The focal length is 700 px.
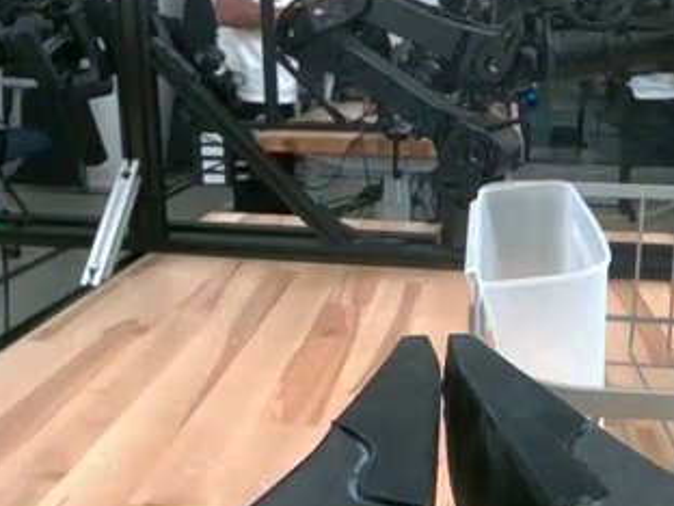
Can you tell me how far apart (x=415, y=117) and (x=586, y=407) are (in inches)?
22.29

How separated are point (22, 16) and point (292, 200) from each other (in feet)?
1.070

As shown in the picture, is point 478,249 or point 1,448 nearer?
point 478,249

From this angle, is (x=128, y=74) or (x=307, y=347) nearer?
(x=307, y=347)

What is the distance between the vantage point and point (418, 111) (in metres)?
0.745

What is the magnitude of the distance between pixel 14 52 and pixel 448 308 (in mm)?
505

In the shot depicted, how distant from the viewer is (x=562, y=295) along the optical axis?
0.958 ft

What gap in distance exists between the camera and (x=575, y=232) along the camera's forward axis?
0.405 m

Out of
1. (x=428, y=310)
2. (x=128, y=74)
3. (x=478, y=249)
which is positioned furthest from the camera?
(x=128, y=74)

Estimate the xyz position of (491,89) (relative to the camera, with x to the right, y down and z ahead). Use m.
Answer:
(0.157, -0.165, 0.699)

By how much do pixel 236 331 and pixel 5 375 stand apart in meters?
0.174

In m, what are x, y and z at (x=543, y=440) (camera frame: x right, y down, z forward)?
(0.021, 0.019, 0.070)

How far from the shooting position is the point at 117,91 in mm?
762

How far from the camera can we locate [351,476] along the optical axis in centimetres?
6.4

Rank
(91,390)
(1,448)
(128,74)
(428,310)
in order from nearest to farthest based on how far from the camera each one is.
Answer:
(1,448)
(91,390)
(428,310)
(128,74)

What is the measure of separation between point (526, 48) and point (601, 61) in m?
0.072

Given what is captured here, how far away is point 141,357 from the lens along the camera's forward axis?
1.831 ft

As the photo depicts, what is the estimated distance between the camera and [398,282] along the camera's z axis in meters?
0.717

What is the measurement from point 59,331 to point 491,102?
0.461 m

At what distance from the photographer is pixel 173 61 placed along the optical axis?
0.741m

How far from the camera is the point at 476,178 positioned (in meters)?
0.713

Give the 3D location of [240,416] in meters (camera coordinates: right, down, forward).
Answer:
(-0.063, 0.108, 0.473)

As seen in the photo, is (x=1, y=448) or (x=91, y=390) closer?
(x=1, y=448)
